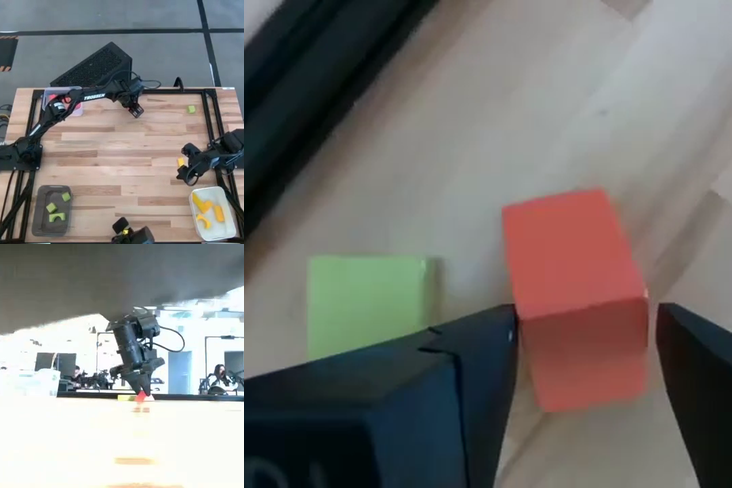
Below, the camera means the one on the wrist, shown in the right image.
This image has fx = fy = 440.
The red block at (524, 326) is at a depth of 3.9 in.
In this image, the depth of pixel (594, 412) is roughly 4.6 in.
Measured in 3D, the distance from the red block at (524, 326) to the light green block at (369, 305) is 1.5 in.
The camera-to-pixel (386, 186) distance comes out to 5.0 in.
